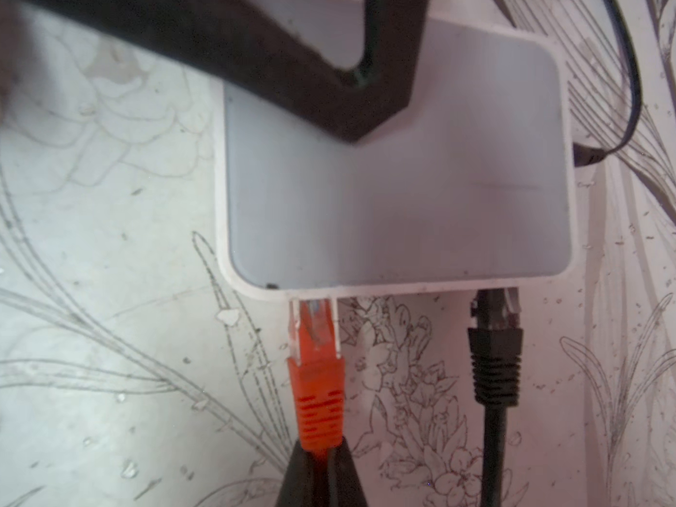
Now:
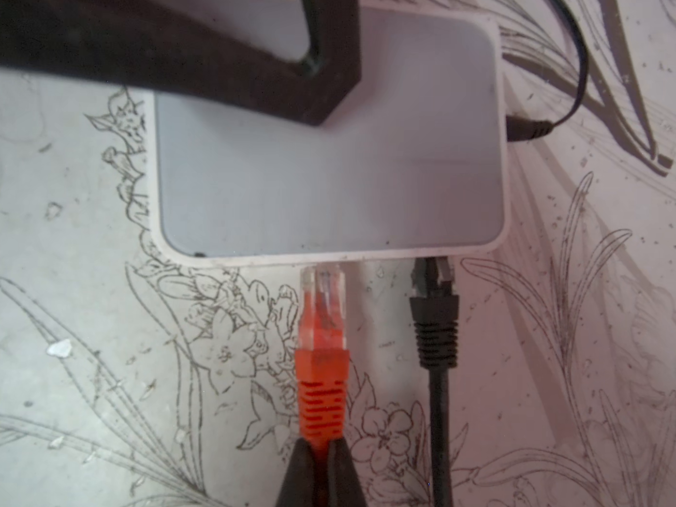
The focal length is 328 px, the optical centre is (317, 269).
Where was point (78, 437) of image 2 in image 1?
[220, 404]
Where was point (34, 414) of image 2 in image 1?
[189, 372]
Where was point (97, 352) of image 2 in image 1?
[258, 329]
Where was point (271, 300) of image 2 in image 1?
[410, 326]
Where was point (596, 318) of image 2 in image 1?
[643, 419]
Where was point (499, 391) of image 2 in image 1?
[559, 461]
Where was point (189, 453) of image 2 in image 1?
hidden
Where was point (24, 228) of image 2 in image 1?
hidden
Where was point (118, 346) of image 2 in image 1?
[277, 329]
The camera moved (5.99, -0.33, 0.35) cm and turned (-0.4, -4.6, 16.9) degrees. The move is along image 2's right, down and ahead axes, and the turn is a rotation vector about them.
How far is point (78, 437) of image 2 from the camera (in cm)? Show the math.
In image 1: (220, 404)
Lens distortion: small, but non-square pixels can throw off triangulation
Depth ≈ 9.4 cm
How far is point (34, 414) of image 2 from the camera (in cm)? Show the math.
In image 1: (189, 372)
Lens distortion: small, but non-square pixels can throw off triangulation
Depth ≈ 9.2 cm
